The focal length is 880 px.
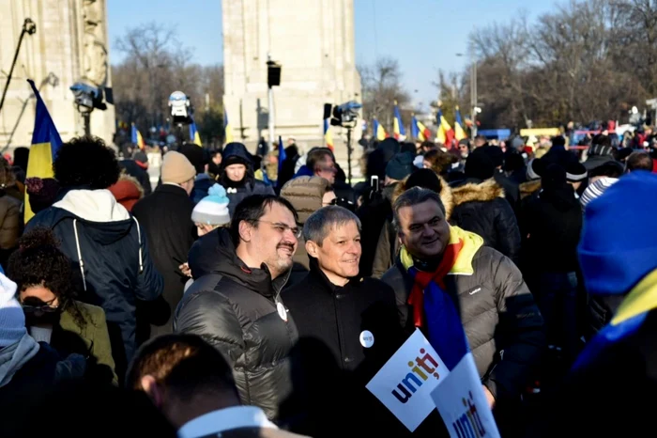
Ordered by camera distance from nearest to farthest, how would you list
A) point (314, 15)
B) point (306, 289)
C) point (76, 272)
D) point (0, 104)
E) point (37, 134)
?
point (306, 289), point (76, 272), point (37, 134), point (0, 104), point (314, 15)

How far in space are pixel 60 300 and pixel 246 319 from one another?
1336mm

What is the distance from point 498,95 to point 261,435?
7988 centimetres

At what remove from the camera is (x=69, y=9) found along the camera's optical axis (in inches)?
1133

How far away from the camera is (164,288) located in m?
7.20

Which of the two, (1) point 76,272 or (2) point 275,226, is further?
(1) point 76,272

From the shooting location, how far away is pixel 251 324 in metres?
3.56

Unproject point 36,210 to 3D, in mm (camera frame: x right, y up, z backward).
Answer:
(-2317, 71, -6984)

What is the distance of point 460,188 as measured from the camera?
22.1 ft

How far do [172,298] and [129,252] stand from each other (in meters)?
1.66

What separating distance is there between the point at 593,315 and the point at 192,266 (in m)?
2.70

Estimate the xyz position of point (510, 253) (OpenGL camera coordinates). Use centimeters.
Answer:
(151, -28, -733)

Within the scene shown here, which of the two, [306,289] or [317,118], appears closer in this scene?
[306,289]

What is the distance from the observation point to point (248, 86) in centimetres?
2664

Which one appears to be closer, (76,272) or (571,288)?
(76,272)

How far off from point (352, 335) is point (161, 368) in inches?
77.6

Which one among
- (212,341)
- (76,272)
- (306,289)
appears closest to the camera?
(212,341)

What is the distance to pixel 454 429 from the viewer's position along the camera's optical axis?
2.54m

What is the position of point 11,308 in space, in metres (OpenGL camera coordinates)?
(-1.19, -0.34, -3.32)

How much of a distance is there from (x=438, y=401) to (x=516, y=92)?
76.7m

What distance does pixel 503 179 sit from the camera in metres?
11.2

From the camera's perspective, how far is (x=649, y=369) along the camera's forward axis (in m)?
1.77

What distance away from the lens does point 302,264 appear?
6.26m
